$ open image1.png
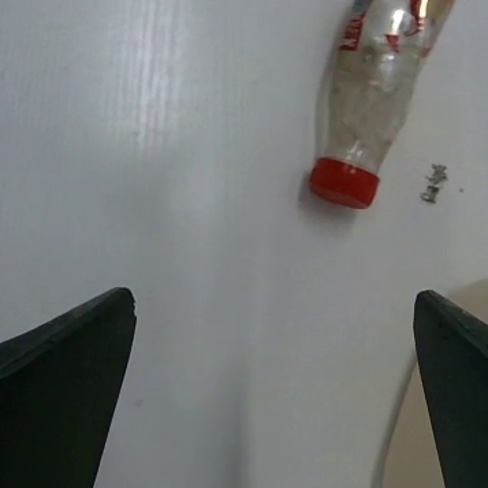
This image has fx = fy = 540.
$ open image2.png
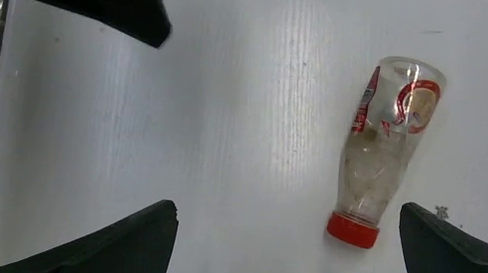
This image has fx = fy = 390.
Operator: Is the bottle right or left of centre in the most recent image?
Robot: Right.
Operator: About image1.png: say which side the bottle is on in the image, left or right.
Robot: Right.
